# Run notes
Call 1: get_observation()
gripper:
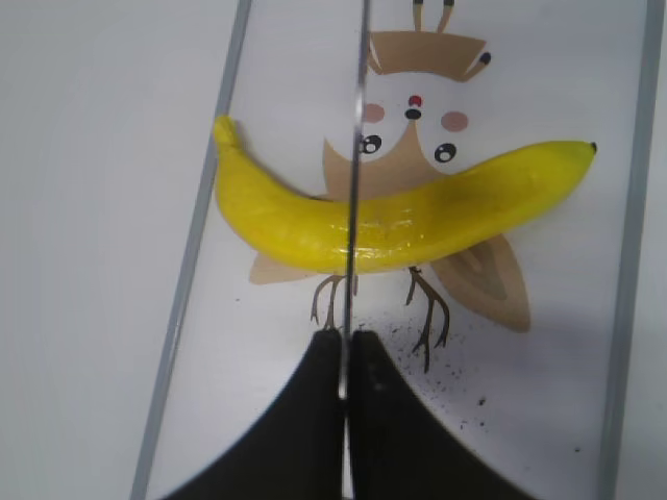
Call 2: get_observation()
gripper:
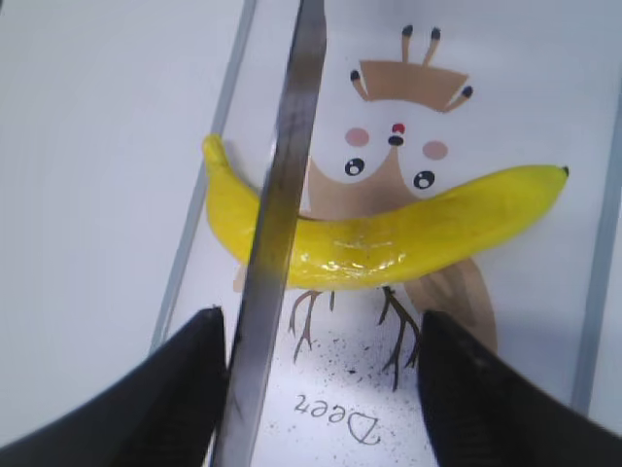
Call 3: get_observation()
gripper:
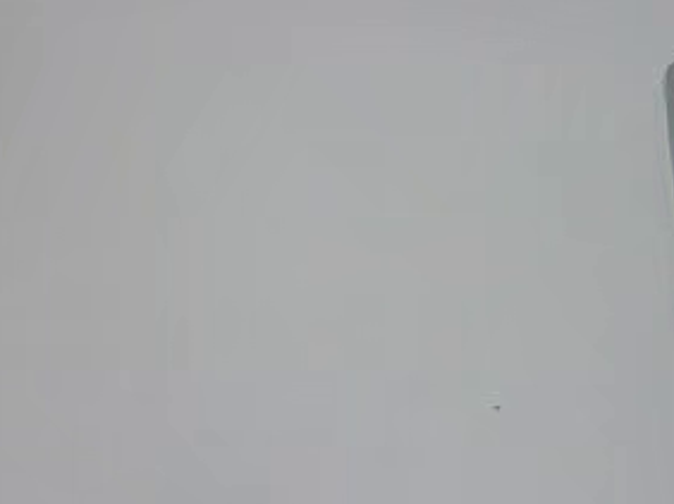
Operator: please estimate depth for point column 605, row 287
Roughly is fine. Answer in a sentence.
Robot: Point column 605, row 287 appears at a camera distance of 45 cm.
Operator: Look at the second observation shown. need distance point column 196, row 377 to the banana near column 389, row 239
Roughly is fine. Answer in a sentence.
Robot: Point column 196, row 377 and the banana near column 389, row 239 sit about 15 cm from each other.
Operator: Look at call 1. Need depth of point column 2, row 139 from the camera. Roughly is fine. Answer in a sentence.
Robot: The estimated depth of point column 2, row 139 from the camera is 36 cm.
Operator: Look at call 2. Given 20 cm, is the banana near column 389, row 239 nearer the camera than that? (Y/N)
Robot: N
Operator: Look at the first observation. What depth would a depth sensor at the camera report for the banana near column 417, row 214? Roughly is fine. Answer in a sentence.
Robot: The camera's distance to the banana near column 417, row 214 comes out to 24 cm.
